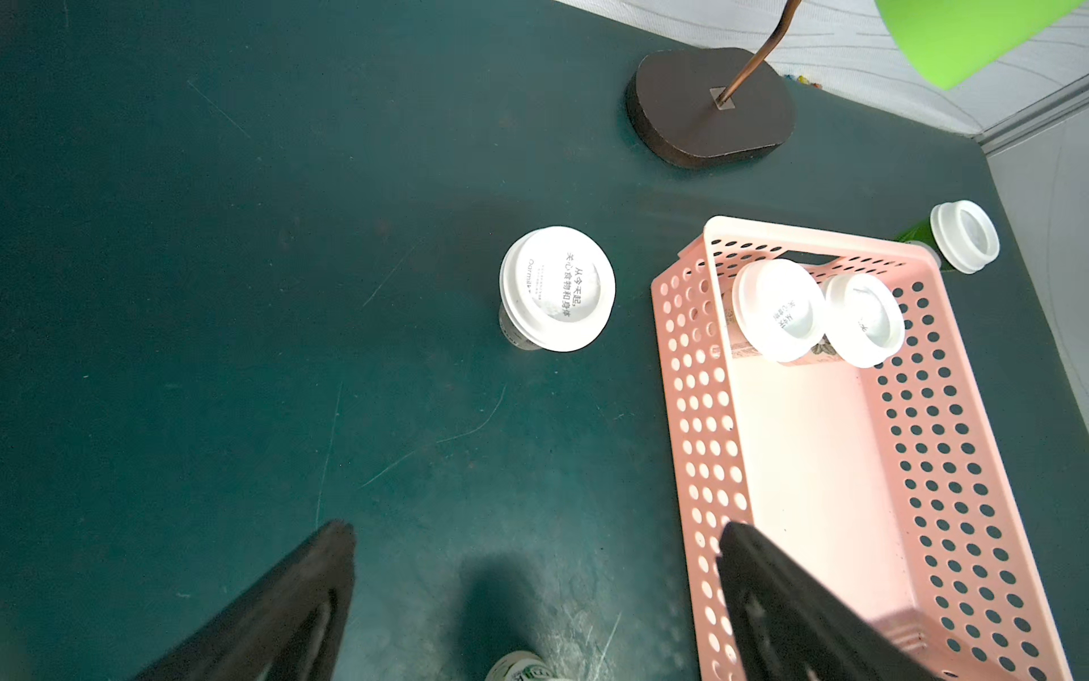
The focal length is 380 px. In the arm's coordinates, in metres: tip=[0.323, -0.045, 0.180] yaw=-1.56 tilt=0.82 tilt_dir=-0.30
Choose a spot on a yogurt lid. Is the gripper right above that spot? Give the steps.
Yogurt lid: pixel (777, 291)
Spot straight below the gripper: (459, 490)
Offset right in the image ≈ 0.209 m
Offset up in the image ≈ 0.125 m
Image right, in the arm's axes = (cos(yaw), sin(yaw)) = (cos(-1.56), sin(-1.56)) = (0.011, -1.000)
Image up, in the arm's axes = (-sin(yaw), cos(yaw)) = (1.000, 0.011)
Move = offset right * image right + offset up * image up = 0.209 * (0.011, -1.000) + 0.125 * (1.000, 0.011) = (0.127, -0.208) m
Target = tip + move = (0.323, -0.045) + (0.127, -0.208) = (0.450, -0.253) m
Length of the move = sqrt(0.127^2 + (-0.208)^2) = 0.244 m
Lined up (within 0.02 m)? 0.244 >= 0.02, so no
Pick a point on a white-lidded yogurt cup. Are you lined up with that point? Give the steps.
White-lidded yogurt cup: pixel (557, 285)
Spot straight below the gripper: (459, 490)
Offset right in the image ≈ 0.045 m
Offset up in the image ≈ 0.114 m
Image right, in the arm's axes = (cos(yaw), sin(yaw)) = (cos(-1.56), sin(-1.56)) = (0.011, -1.000)
Image up, in the arm's axes = (-sin(yaw), cos(yaw)) = (1.000, 0.011)
Move = offset right * image right + offset up * image up = 0.045 * (0.011, -1.000) + 0.114 * (1.000, 0.011) = (0.114, -0.044) m
Target = tip + move = (0.323, -0.045) + (0.114, -0.044) = (0.437, -0.089) m
Length of the move = sqrt(0.114^2 + (-0.044)^2) = 0.122 m
Lined up (within 0.02 m)? 0.122 >= 0.02, so no
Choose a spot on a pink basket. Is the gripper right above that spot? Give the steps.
Pink basket: pixel (837, 455)
Spot straight below the gripper: (459, 490)
Offset right in the image ≈ 0.340 m
Offset up in the image ≈ 0.019 m
Image right, in the arm's axes = (cos(yaw), sin(yaw)) = (cos(-1.56), sin(-1.56)) = (0.011, -1.000)
Image up, in the arm's axes = (-sin(yaw), cos(yaw)) = (1.000, 0.011)
Move = offset right * image right + offset up * image up = 0.340 * (0.011, -1.000) + 0.019 * (1.000, 0.011) = (0.023, -0.340) m
Target = tip + move = (0.323, -0.045) + (0.023, -0.340) = (0.346, -0.385) m
Length of the move = sqrt(0.023^2 + (-0.340)^2) = 0.341 m
Lined up (within 0.02 m)? 0.341 >= 0.02, so no
